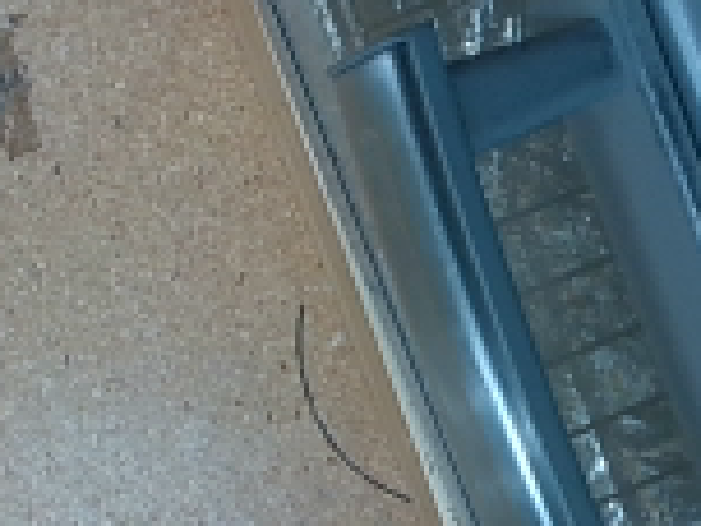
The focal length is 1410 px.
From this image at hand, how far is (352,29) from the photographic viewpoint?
38.0cm

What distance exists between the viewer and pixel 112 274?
456 millimetres

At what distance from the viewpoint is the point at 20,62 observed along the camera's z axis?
1.479 feet

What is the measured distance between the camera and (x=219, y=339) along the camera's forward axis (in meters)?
0.461

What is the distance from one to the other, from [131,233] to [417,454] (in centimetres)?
12.1

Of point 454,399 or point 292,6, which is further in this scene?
point 292,6

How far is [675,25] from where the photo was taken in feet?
0.755

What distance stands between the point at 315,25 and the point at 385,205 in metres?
0.171

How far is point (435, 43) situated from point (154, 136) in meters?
0.255

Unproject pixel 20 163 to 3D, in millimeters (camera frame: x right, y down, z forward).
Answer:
(-105, -31, 451)

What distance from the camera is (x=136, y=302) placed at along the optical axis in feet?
1.499

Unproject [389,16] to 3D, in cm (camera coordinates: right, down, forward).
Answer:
(1.1, -6.6, 38.4)

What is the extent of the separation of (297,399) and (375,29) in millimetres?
137

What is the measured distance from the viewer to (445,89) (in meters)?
0.213

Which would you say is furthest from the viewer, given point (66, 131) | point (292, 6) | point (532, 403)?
point (66, 131)

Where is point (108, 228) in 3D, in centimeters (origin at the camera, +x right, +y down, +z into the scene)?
(-7.8, -1.1, 45.5)

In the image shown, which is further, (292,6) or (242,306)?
(242,306)

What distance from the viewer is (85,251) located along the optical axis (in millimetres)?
454

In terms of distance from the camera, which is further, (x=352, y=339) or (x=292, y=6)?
(x=352, y=339)

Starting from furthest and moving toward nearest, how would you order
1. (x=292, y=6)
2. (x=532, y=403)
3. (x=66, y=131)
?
(x=66, y=131) > (x=292, y=6) > (x=532, y=403)

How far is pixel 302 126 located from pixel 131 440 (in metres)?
0.126

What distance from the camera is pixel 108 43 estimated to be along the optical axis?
455mm
